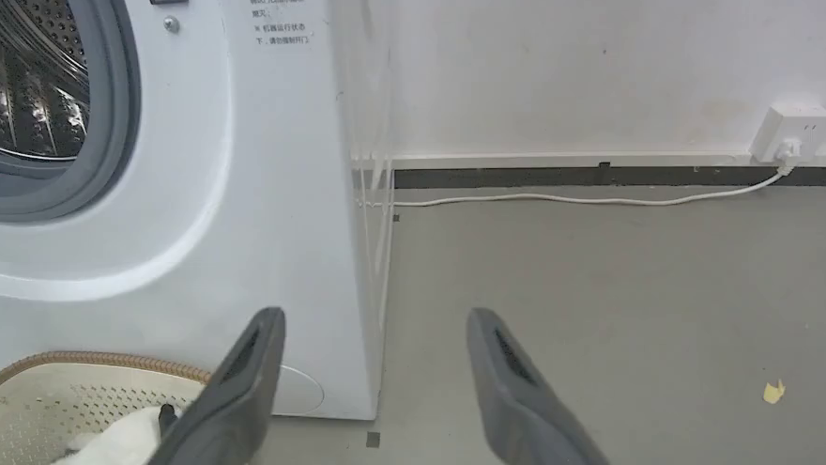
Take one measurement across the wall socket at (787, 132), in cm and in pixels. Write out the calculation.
True size ≈ 10.0 cm
Opposite edges: (764, 121), (818, 147)
Size in the image = √((818 − 764)² + (147 − 121)²) = 60 px
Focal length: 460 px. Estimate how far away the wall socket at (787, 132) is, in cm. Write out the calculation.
Depth = focal length × true size ÷ size in the image = 460 × 10.0 ÷ 60 = 76.7 cm
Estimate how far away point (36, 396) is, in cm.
51.6
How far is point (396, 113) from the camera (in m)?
0.827
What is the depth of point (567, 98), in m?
0.770
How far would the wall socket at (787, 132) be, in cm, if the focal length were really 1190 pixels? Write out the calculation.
Depth = focal length × true size ÷ size in the image = 1190 × 10.0 ÷ 60 = 198.3 cm
